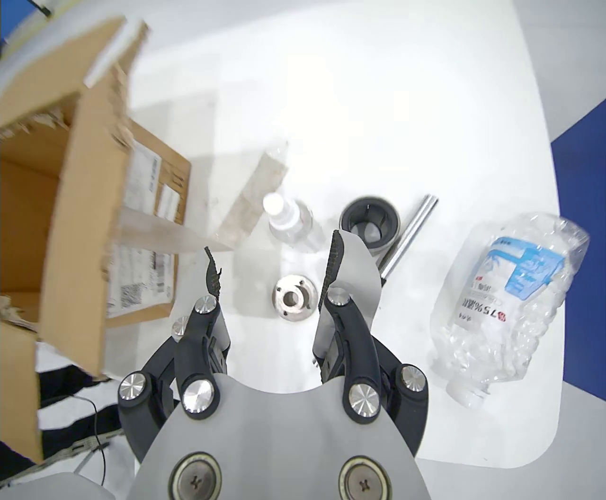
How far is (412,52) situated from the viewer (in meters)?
0.271

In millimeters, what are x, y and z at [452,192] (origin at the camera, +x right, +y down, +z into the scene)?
(187, -61, 240)

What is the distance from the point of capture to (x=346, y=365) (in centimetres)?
6.7

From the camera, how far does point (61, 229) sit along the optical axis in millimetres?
184

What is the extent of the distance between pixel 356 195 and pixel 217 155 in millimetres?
216

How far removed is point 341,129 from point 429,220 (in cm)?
16.0

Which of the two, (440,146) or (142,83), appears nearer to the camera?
(440,146)

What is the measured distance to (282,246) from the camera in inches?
11.54

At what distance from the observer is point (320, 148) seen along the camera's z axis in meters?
0.294

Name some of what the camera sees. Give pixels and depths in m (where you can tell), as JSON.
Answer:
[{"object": "metal rod", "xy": [409, 236], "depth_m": 0.239}, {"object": "small spray bottle", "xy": [289, 220], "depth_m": 0.170}, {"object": "grey cylinder", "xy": [372, 222], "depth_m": 0.220}, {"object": "metal flange", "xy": [294, 296], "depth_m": 0.279}, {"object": "large clear bottle", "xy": [509, 303]}]

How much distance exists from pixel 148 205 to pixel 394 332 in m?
0.325

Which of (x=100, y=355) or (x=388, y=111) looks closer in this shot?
(x=100, y=355)

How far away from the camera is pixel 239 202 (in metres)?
0.321

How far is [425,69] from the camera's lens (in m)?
0.263

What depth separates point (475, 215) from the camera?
231mm

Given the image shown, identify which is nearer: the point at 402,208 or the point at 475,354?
the point at 475,354

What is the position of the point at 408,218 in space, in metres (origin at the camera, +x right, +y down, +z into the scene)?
(0.140, -0.033, 0.252)

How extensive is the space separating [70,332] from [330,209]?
25.8 centimetres
